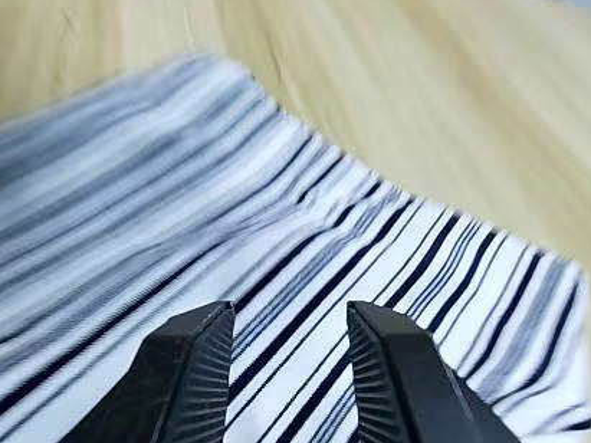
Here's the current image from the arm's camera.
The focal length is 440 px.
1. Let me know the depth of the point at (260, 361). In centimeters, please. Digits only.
14.3
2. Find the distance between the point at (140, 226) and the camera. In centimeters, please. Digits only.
17.6
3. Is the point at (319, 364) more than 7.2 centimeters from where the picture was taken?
Yes.
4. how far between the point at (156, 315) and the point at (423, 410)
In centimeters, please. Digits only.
11.3
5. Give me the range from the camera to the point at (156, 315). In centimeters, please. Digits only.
14.9
